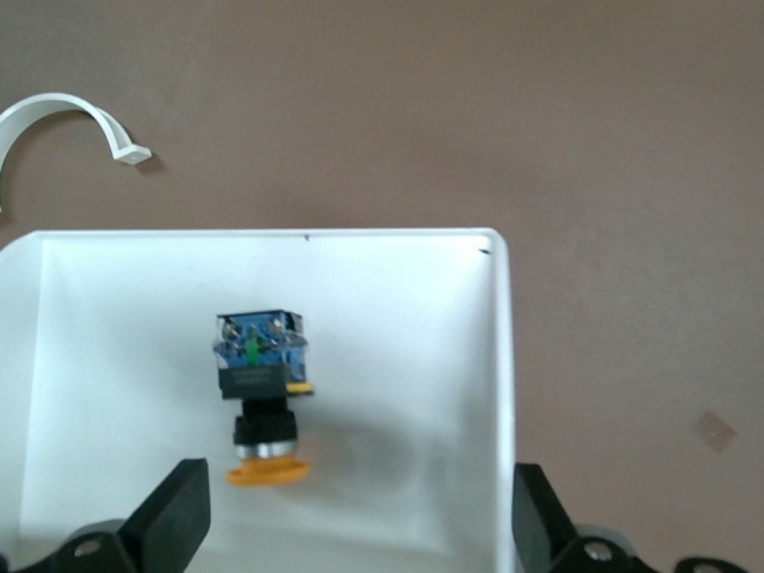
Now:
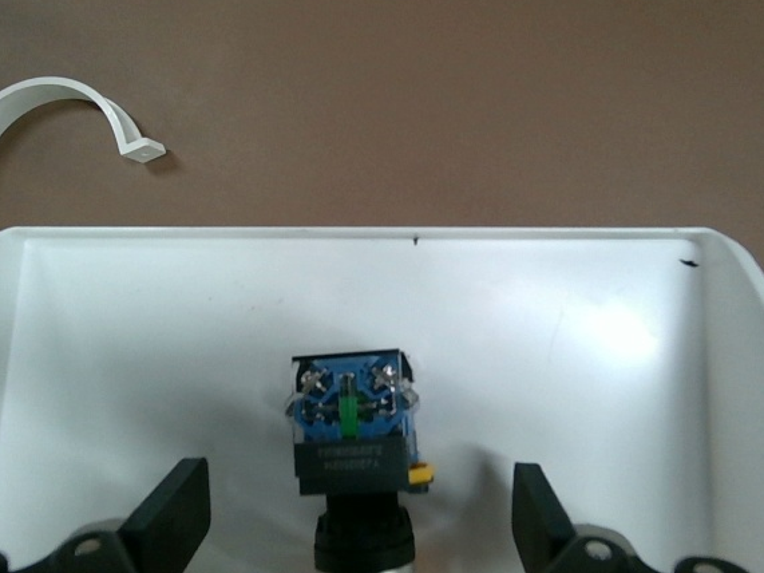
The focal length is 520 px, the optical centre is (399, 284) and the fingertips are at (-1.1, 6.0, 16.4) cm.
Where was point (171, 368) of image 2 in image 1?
[148, 329]
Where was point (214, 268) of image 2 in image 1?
[174, 259]
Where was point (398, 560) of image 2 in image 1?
[284, 438]
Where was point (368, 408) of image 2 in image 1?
[264, 347]
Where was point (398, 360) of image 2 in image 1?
[282, 317]
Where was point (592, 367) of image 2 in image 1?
[422, 321]
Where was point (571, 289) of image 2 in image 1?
[409, 269]
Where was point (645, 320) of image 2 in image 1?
[457, 290]
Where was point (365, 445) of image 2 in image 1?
[260, 369]
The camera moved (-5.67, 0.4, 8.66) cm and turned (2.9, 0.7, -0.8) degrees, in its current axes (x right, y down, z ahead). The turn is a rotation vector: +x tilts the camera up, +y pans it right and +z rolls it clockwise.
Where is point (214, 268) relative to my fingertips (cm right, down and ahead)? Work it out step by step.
Match in image 1: (174, 259)
Lens distortion: small
Without the rotation = (174, 259) rotated by (-2.9, -0.7, 0.8) degrees = (167, 282)
Parallax in x = 167 - 214 = -47 px
Pixels from centre = 167 - 399 = -232 px
Depth = (focal length * move right - pixels from centre * move ahead) / parallax = (520 * (-5.67) - (-232) * 8.66) / (-47) = (-2948.4 - (-2009.12)) / (-47) = -939.28 / (-47) = 20.0 cm
Right of the camera = (x - centre x) * depth / focal length = (214 - 399) * 20.0 / 520 = -7.1 cm
Down from the camera = (y - centre y) * depth / focal length = (268 - 284) * 20.0 / 520 = -0.6 cm
Offset = (right, down, depth) - fingertips = (-7.1, -0.6, 20.0) - (-1.1, 6.0, 16.4) = (-6.0, -6.6, 3.6) cm
Between the fingers? no
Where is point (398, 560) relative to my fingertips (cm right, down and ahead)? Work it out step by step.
Match in image 1: (284, 438)
Lens distortion: small
Without the rotation = (284, 438) rotated by (-2.9, -0.7, 0.8) degrees = (273, 466)
Parallax in x = 273 - 398 = -125 px
Pixels from centre = 273 - 399 = -126 px
Depth = (focal length * move right - pixels from centre * move ahead) / parallax = (520 * (-5.67) - (-126) * 8.66) / (-125) = (-2948.4 - (-1091.16)) / (-125) = -1857.24 / (-125) = 14.9 cm
Right of the camera = (x - centre x) * depth / focal length = (398 - 399) * 14.9 / 520 = 0.0 cm
Down from the camera = (y - centre y) * depth / focal length = (560 - 284) * 14.9 / 520 = 7.9 cm
Offset = (right, down, depth) - fingertips = (0.0, 7.9, 14.9) - (-1.1, 6.0, 16.4) = (1.1, 1.9, -1.5) cm
Between the fingers? no
